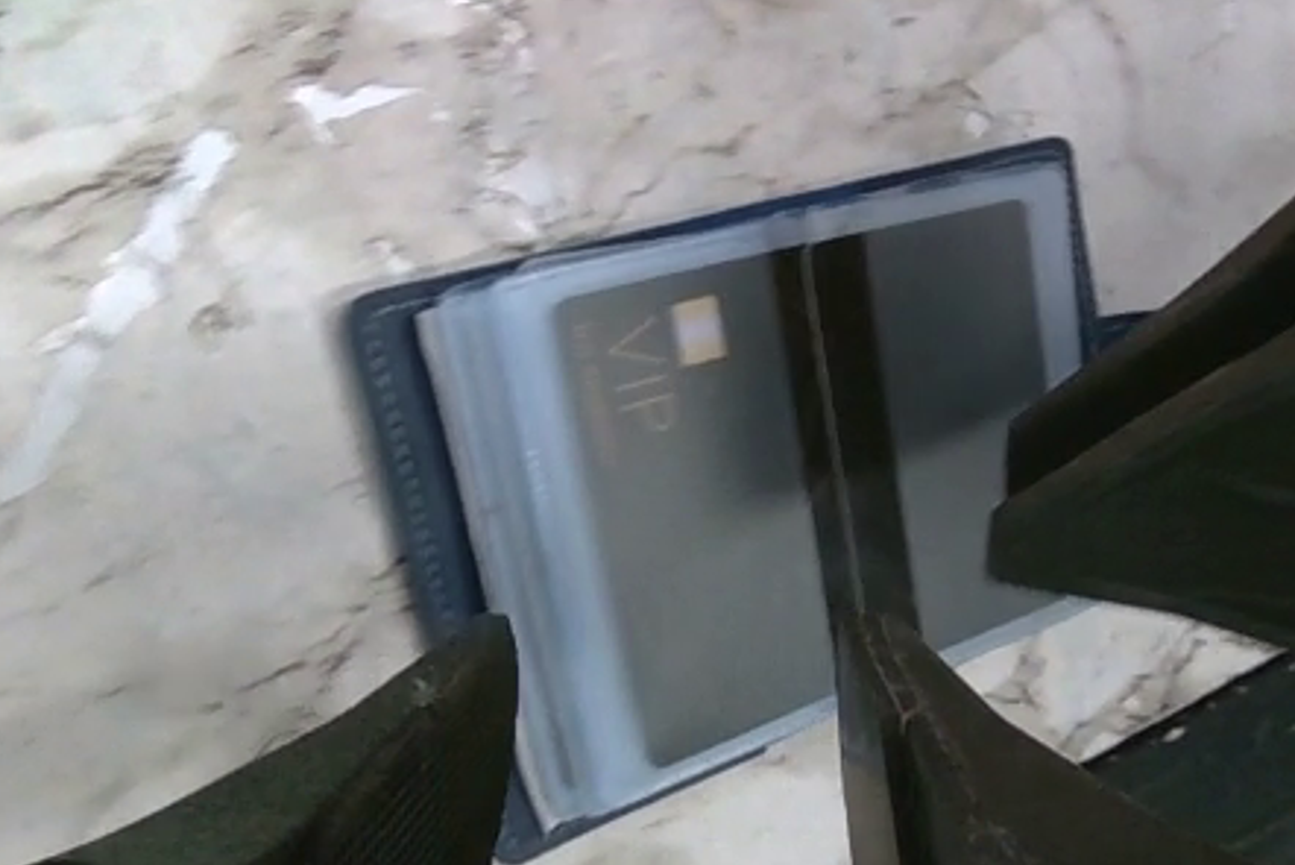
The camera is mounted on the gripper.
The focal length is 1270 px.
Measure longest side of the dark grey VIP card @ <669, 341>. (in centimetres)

Approx. 8.5 cm

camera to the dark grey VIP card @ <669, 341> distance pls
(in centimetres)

Approx. 22.0 cm

